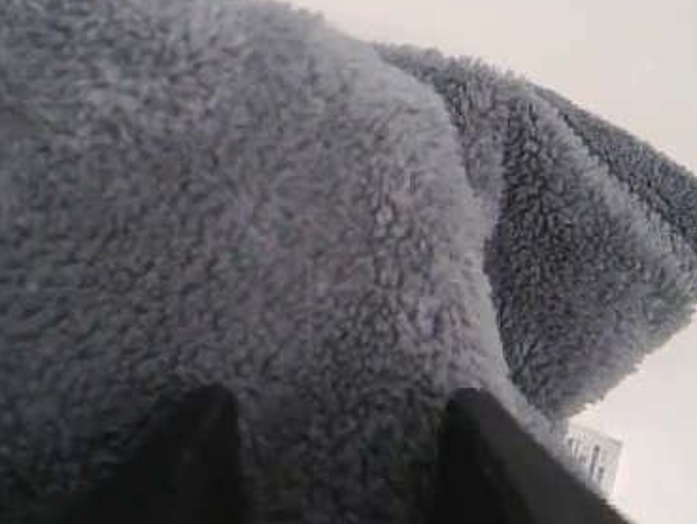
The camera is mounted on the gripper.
- depth of the small white label @ (594, 458)
- 9.7 cm
- Range to the spot at pixel (289, 101)?
- 13.2 cm
- What is the direct line distance between the spot at pixel (344, 201) and the small white label @ (594, 458)?
- 4.9 cm
- Which has the larger distance to the camera, the spot at pixel (25, 277) or the spot at pixel (607, 381)?
- the spot at pixel (607, 381)
- Work out how far the spot at pixel (31, 360) is from the camera's viewpoint.
- 11.7 cm
- The spot at pixel (10, 182) is how far from the camera?
- 12.3 cm
- distance camera the spot at pixel (78, 80)
- 12.8 cm
- Determine whether the spot at pixel (344, 201) is positioned at a distance of less than 5.8 cm from the camera.
- no
